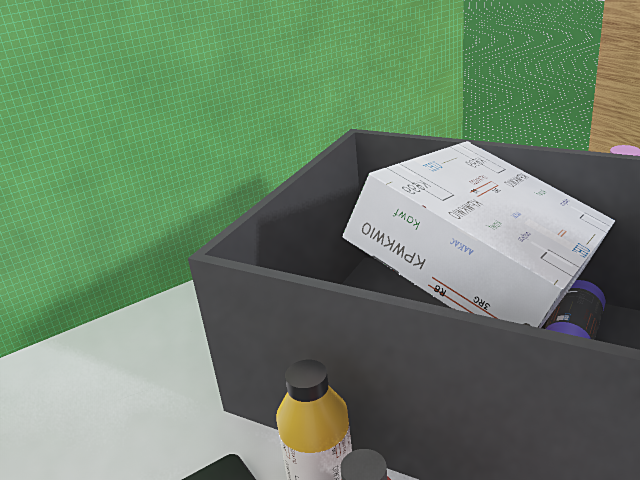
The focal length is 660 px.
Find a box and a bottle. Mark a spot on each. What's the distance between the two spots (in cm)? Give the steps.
Box: pixel (477, 233), depth ≈ 48.0 cm
Bottle: pixel (312, 424), depth ≈ 46.3 cm
Gap across the image ≈ 18.0 cm
Depth gap = 48.0 − 46.3 = 1.7 cm
Distance = √(gap across the image² + depth gap²) = √(18.0² + 1.7²) = 18.1 cm
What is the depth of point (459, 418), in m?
0.476
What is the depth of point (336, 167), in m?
0.722
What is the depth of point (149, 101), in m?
0.773
